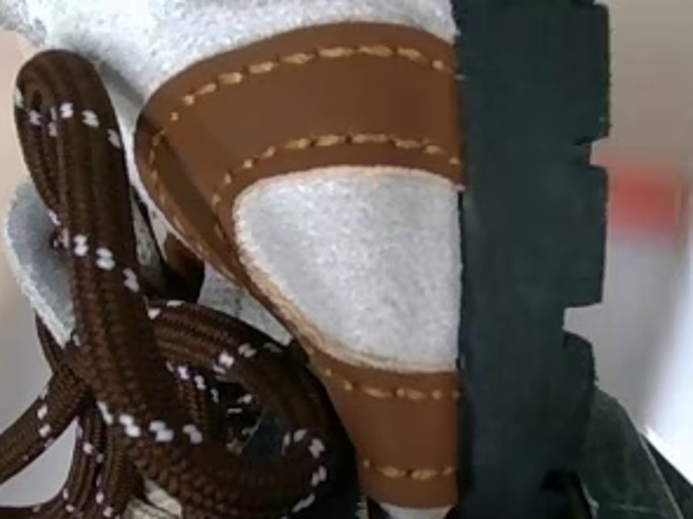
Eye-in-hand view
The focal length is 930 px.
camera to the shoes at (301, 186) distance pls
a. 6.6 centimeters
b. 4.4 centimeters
a
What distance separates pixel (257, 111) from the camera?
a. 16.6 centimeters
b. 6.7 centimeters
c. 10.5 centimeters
b
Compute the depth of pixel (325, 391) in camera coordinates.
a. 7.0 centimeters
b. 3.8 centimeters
a
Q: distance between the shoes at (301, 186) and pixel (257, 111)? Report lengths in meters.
0.006 meters
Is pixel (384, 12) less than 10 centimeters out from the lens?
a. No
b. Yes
b
